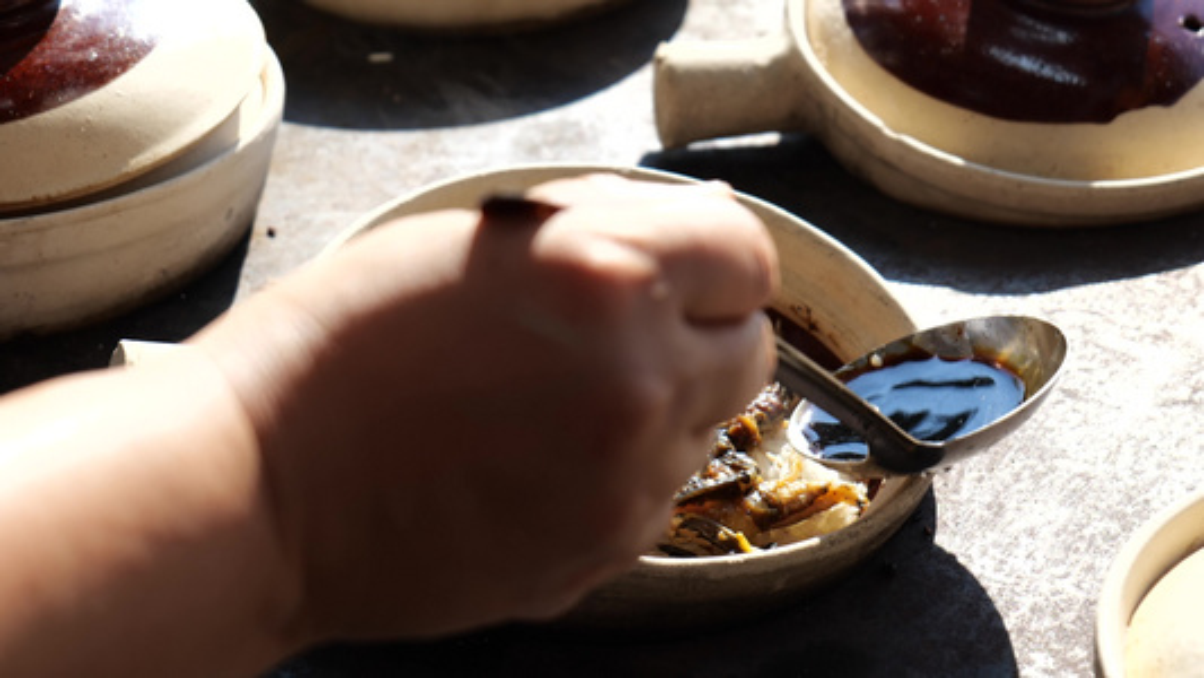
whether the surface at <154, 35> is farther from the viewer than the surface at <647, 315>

Yes

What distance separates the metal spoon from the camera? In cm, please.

The depth is 64.2 centimetres.

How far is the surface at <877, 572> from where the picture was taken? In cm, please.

Somewhere near 64.6 centimetres.

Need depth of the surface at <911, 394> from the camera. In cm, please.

62.8 centimetres.

